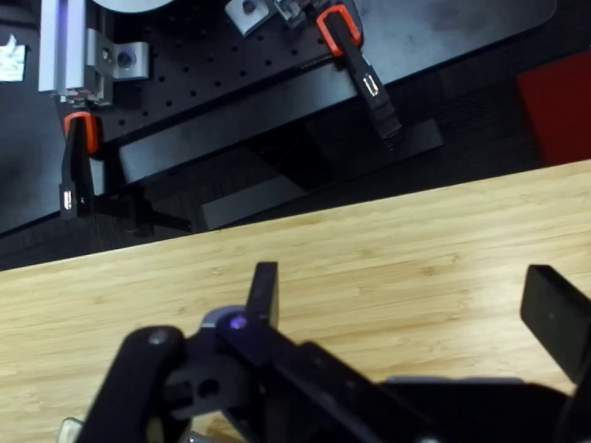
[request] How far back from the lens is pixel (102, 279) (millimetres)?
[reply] 402
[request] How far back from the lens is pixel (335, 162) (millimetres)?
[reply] 1128
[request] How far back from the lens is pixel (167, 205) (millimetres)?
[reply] 1269
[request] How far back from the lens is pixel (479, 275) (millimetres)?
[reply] 326
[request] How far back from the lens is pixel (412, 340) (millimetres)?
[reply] 335
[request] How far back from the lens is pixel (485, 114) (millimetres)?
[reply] 1082
